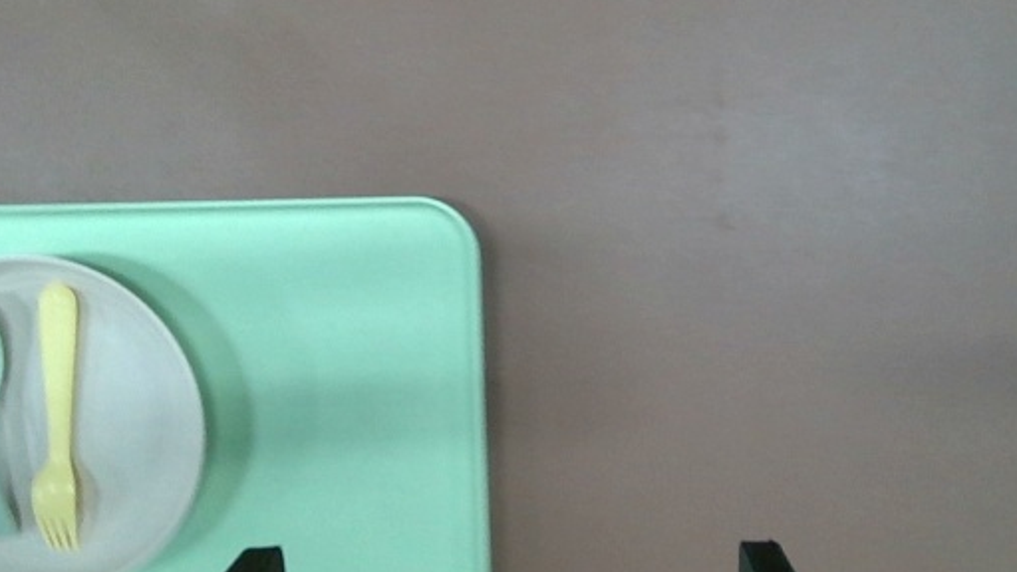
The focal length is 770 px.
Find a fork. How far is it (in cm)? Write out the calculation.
Pixel: (56, 410)
Edge pixels: (55, 281), (55, 549)
Size in pixels = 549 − 281 = 268 px
True size ≈ 15.9 cm
Depth = focal length × true size / size in pixels = 770 × 15.9 / 268 = 45.7 cm
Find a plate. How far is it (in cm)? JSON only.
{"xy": [132, 410], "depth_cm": 44.8}
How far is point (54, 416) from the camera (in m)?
0.444
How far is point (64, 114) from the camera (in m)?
0.441
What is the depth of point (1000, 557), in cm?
45.4
